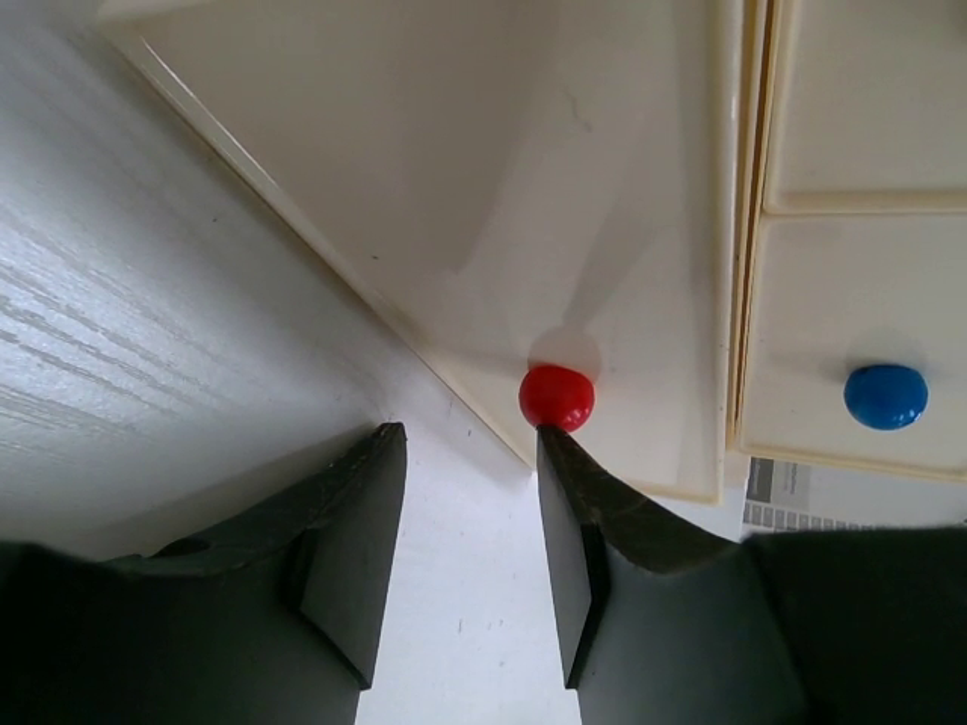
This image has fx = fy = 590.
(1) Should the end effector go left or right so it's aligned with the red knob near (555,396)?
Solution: Right, as far as I can tell.
